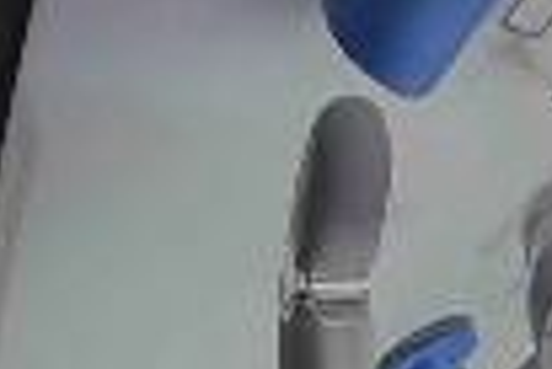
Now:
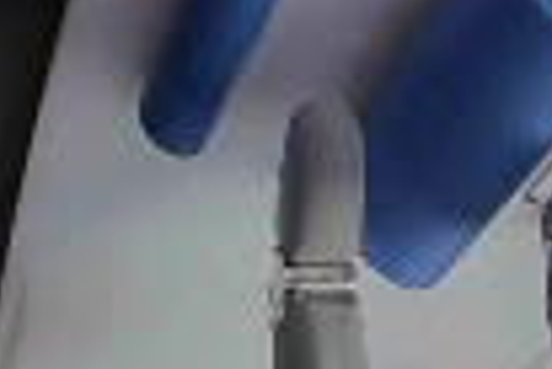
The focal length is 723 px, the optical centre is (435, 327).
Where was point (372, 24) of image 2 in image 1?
out of view
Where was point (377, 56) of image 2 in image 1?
out of view
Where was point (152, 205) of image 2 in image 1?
[155, 33]
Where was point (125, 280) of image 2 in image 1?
[127, 114]
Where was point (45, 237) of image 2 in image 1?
[53, 69]
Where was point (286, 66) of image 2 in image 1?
out of view
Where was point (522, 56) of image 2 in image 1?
out of view
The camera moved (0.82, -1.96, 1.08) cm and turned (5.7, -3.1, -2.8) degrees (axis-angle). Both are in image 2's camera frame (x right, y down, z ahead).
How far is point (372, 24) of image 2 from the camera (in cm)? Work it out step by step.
Same point in image 1: out of view, so can't triangulate
Depth by eye ~ 13.5 cm
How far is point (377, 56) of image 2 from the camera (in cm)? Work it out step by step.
Same point in image 1: out of view, so can't triangulate
Depth by eye ~ 14.2 cm
